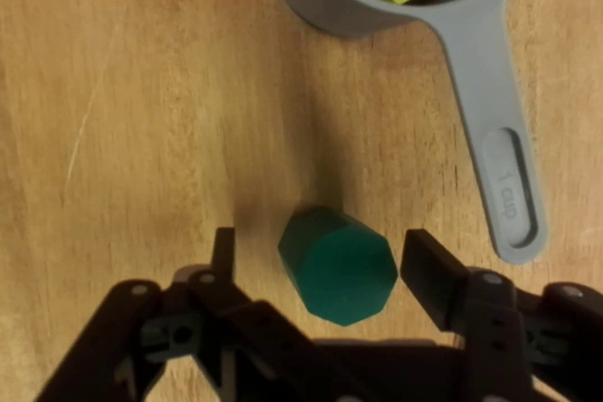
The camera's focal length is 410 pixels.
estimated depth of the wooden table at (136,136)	17.7 cm
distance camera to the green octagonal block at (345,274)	15.1 cm
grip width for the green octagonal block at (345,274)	5.0 cm
